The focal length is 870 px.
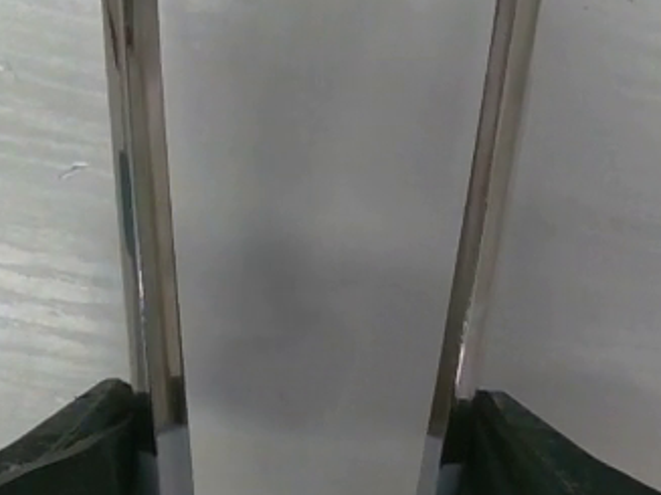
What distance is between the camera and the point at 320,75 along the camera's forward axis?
0.172 meters

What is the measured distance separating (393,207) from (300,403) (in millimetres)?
47

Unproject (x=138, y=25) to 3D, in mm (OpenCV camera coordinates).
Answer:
(-37, -42, 167)

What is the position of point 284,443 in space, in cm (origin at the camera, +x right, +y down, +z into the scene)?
(-1.0, 4.3, 19.0)

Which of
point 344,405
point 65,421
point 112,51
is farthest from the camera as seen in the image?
point 344,405

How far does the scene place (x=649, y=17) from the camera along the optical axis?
0.175 m

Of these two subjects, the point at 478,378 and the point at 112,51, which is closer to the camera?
the point at 112,51

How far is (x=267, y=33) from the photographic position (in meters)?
0.170

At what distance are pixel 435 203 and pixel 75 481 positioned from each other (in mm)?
99

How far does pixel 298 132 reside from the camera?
175 mm

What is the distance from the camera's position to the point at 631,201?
0.183 meters

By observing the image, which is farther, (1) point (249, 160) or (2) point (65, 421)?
(1) point (249, 160)

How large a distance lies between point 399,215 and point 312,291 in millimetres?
24

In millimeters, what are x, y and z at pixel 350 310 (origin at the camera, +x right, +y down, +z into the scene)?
(4, 13, 184)

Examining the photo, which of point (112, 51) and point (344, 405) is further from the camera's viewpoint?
point (344, 405)

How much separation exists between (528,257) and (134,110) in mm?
86

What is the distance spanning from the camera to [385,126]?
0.176 metres

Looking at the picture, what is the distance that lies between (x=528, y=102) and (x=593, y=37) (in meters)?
0.017

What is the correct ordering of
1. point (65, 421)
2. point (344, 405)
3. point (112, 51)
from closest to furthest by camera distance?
point (65, 421)
point (112, 51)
point (344, 405)

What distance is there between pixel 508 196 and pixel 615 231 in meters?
0.025

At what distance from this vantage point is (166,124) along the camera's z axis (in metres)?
0.172

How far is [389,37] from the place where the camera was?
17.2cm

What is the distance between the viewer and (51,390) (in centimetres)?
18.3
